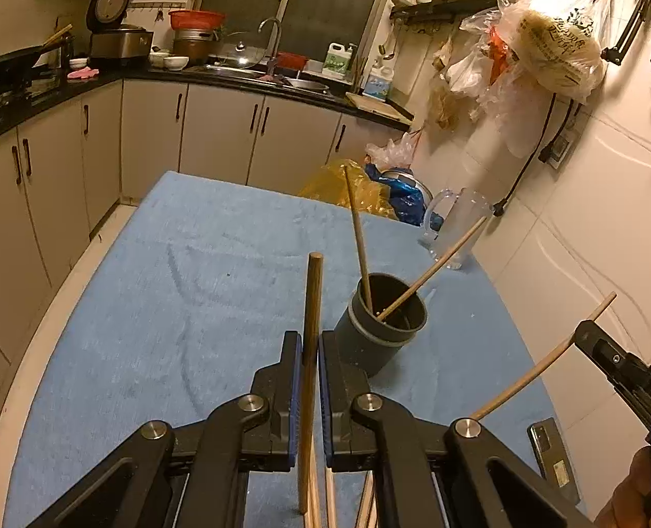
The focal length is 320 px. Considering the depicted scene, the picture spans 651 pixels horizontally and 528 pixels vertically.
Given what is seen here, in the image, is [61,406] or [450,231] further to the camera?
[450,231]

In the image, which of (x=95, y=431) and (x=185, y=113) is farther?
(x=185, y=113)

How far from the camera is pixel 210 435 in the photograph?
0.061 meters

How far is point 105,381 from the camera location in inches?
9.37

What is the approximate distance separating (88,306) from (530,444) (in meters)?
0.607

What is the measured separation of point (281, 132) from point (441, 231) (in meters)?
1.043

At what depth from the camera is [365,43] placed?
1578 mm

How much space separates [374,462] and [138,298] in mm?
352

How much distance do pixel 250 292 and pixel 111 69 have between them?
1407mm

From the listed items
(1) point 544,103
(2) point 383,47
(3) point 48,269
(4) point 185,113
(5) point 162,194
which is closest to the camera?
(5) point 162,194

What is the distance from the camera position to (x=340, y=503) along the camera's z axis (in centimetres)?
22.9

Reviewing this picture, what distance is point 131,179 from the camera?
1.430 meters

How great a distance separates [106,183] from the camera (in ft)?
4.148

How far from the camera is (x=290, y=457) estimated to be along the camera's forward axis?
6.3 centimetres

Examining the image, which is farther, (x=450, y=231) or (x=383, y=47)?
(x=383, y=47)

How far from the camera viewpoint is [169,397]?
257mm

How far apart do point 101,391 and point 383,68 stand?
191.4 cm

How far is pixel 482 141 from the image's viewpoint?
34.38 inches

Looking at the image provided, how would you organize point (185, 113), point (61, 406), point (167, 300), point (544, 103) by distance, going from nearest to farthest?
point (61, 406), point (167, 300), point (544, 103), point (185, 113)

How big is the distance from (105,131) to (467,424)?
1591 mm

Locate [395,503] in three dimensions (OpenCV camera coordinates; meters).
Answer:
(0.014, 0.045, 0.045)

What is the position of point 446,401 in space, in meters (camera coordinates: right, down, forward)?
(0.157, 0.176, 0.357)

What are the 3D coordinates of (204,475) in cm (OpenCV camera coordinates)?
(-2.3, 4.2, 4.9)
